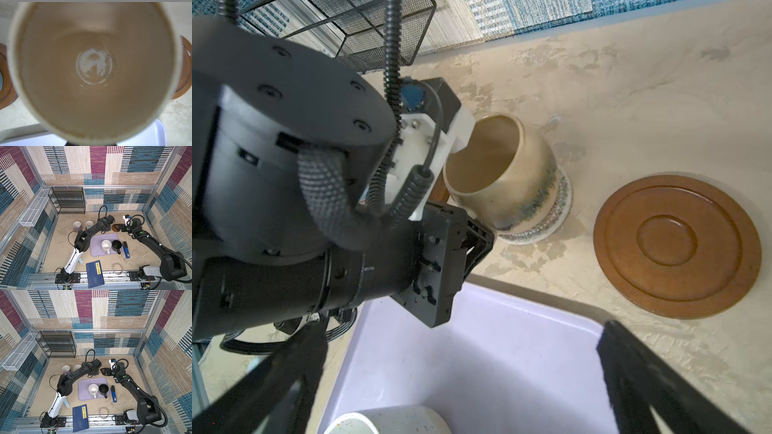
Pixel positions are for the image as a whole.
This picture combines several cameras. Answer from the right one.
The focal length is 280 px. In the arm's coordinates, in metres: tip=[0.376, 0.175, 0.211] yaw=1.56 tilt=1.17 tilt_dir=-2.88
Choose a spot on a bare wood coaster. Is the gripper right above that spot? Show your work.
Bare wood coaster: pixel (675, 244)
Spot straight below the gripper: (585, 371)
Gap right in the picture ≈ 0.090 m
Gap up in the picture ≈ 0.078 m
Picture right, in the arm's axes = (cos(yaw), sin(yaw)) = (cos(1.56), sin(1.56)) = (0.011, 1.000)
Picture up, in the arm's axes = (-sin(yaw), cos(yaw)) = (-1.000, 0.011)
Move = gap right * picture right + gap up * picture up = 0.090 * (0.011, 1.000) + 0.078 * (-1.000, 0.011) = (-0.077, 0.091) m
Goal = tip + move = (0.376, 0.175) + (-0.077, 0.091) = (0.299, 0.266) m
Distance to move = sqrt((-0.077)^2 + 0.091^2) = 0.119 m
Lined up (within 0.02 m)? 0.119 >= 0.02, so no
